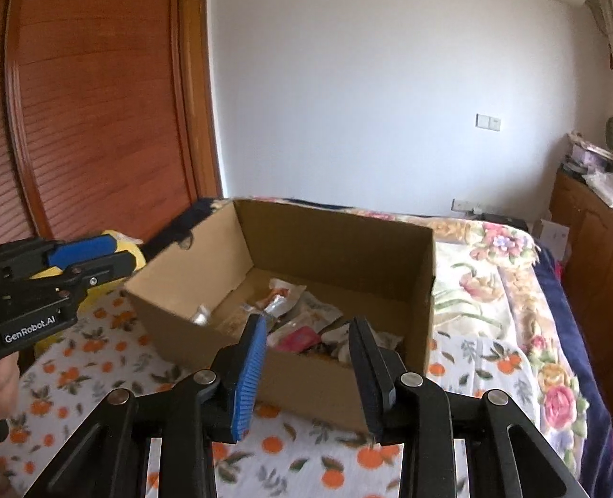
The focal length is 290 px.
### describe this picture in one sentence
A gripper's open black jaws face an open cardboard box with plastic-wrapped items inside, set on floral-patterned fabric in a room with a white wall and wooden furniture.

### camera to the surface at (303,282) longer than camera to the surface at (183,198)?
No.

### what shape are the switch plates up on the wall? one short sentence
They're rectangular.

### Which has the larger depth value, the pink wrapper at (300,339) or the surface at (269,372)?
pink wrapper at (300,339)

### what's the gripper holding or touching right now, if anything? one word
Nothing

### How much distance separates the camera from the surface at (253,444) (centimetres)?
24.2

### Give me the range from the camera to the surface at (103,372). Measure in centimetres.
29.9

